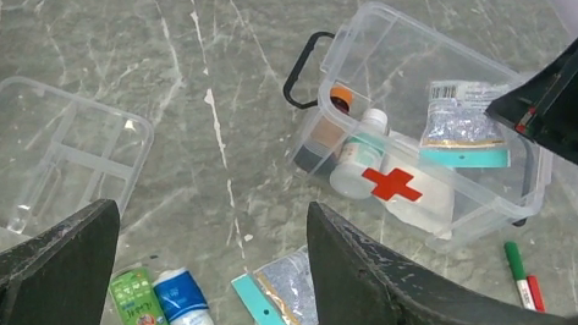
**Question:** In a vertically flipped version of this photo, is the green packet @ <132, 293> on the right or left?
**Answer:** Left

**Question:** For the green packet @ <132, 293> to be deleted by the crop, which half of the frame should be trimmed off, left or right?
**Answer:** Left

